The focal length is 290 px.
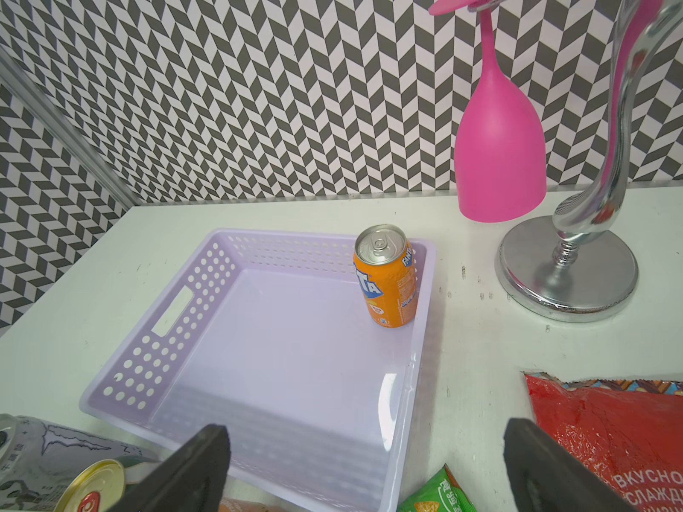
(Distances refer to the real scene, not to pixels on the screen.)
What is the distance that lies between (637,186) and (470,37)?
0.326 metres

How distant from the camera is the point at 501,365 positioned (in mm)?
299

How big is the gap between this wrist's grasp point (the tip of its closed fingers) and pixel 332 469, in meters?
0.227

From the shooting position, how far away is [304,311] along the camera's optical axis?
39.9 cm

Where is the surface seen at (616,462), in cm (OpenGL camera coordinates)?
(20.4, -14.3, -20.2)

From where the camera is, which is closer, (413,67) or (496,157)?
(496,157)

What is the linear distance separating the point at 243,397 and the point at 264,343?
0.215 feet

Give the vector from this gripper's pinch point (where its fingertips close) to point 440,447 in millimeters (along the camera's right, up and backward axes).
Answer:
(86, -115, -171)

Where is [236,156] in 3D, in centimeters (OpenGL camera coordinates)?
(-20.6, 18.2, -57.8)

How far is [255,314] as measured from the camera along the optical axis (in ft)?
1.354

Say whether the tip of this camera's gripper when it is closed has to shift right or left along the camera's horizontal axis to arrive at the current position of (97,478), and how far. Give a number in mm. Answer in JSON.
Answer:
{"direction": "left", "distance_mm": 189}

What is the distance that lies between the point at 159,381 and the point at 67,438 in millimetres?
126

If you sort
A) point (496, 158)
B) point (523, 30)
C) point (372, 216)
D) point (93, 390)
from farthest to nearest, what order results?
point (372, 216)
point (523, 30)
point (93, 390)
point (496, 158)

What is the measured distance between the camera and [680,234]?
347 mm

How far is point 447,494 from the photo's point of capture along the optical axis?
8.75 inches

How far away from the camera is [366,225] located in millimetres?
491

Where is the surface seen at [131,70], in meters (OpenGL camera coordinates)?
(-0.358, 0.294, -0.508)

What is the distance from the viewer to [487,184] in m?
0.257

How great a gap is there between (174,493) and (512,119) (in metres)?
0.288

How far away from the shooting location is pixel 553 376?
276 mm

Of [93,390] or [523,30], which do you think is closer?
[93,390]

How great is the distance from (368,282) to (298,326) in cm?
14.2

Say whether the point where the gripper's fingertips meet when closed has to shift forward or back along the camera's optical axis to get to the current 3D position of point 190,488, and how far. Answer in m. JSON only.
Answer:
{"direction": "back", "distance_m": 0.021}

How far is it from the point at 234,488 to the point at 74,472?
5.32 inches

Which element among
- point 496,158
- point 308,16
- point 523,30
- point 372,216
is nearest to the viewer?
point 496,158

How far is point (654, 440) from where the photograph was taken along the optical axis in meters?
0.206

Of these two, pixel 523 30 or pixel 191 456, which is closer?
pixel 191 456
